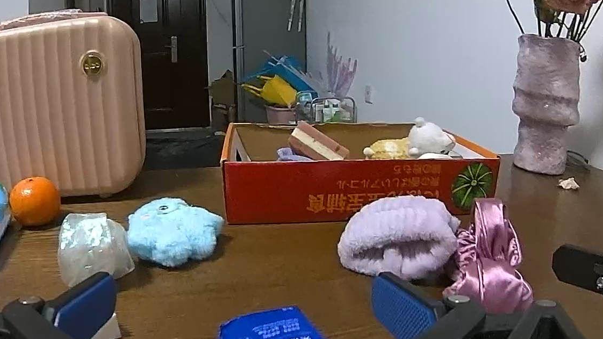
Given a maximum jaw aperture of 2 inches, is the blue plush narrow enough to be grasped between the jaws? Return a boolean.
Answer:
false
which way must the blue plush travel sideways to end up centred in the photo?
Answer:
right
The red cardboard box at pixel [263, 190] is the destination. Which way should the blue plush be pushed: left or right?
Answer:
right
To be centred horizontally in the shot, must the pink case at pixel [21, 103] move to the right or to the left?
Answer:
right
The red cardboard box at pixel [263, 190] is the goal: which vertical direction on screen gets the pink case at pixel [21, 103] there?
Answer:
down
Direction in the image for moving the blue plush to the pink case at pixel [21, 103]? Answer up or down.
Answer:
up
